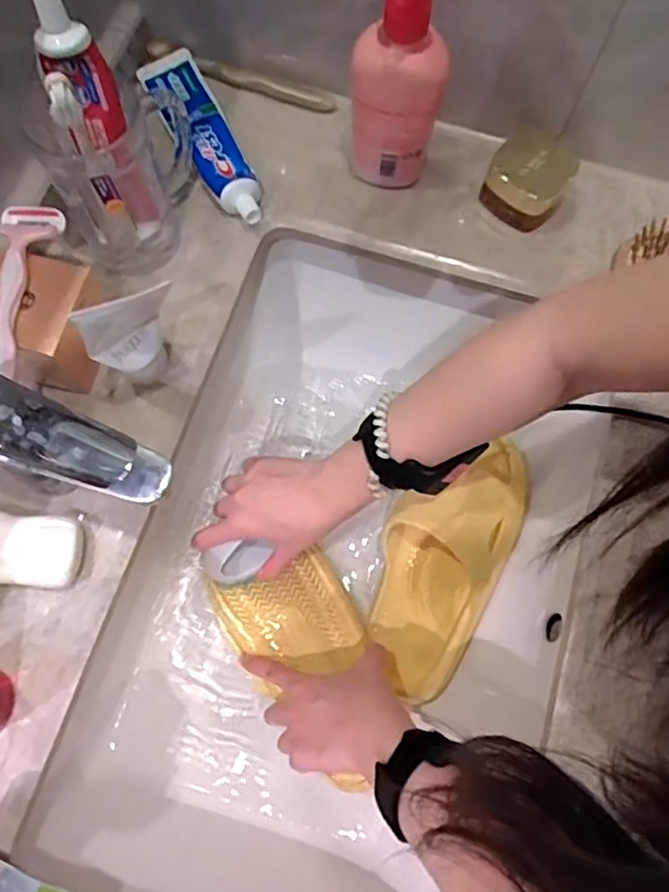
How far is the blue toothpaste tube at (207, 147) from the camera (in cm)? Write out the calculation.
Endpoints: (159, 58), (251, 225)
True size ≈ 16.3 cm
Apparent size = sqrt((251 - 159)^2 + (225 - 58)^2) = 191 px
Focal length ≈ 620 px
Depth = focal length * true size / apparent size = 620 * 16.3 / 191 = 52.9 cm
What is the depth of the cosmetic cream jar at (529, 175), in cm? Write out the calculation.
Endpoints: (549, 135), (505, 223)
True size ≈ 8.1 cm
Apparent size = sqrt((549 - 505)^2 + (223 - 135)^2) = 98 px
Depth = focal length * true size / apparent size = 620 * 8.1 / 98 = 51.2 cm
